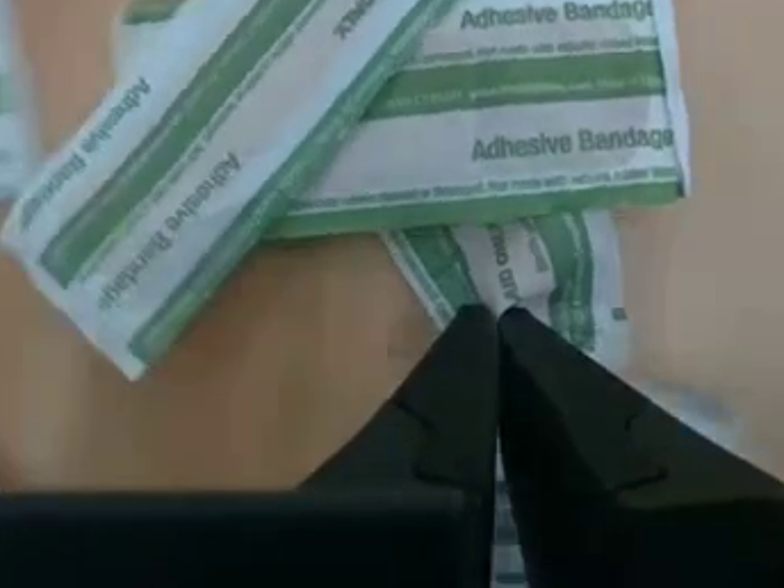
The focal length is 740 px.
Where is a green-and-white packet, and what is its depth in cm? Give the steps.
Pixel: (213, 135)
Edges: (177, 16), (334, 151)
Apparent span = √((334 - 177)² + (151 - 16)²) = 207 px
True span ≈ 3.3 cm
Depth = focal length × true span / apparent span = 740 × 3.3 / 207 = 11.8 cm
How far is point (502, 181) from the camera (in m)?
0.115
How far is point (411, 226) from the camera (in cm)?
11.4
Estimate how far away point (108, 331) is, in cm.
10.8
